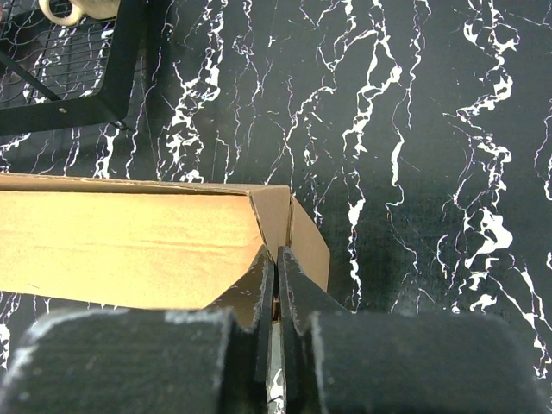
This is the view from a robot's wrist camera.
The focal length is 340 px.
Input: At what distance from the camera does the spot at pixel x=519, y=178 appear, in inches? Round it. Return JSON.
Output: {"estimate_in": 12}
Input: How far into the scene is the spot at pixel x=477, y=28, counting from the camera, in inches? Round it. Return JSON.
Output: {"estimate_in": 14}
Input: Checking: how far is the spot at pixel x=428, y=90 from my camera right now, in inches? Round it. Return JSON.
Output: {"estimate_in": 14}
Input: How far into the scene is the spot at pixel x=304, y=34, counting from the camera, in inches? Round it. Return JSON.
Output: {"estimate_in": 16}
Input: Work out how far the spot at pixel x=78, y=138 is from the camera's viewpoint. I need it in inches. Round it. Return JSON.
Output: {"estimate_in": 18}
